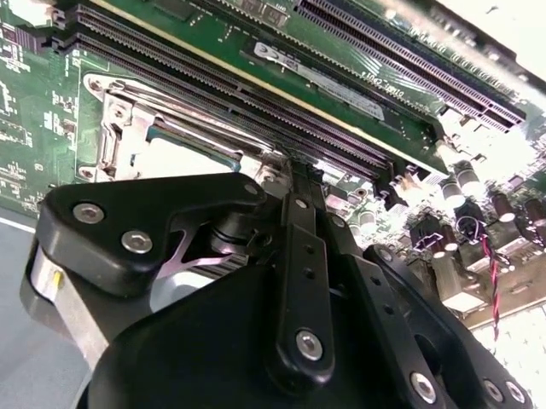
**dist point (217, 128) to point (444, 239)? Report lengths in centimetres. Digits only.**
12.2

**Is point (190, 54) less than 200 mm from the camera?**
yes

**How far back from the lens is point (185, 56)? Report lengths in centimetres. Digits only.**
12.1

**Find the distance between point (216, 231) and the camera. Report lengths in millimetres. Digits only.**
112

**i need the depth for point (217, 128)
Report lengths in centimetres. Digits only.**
14.3

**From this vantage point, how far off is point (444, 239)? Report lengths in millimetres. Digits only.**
168

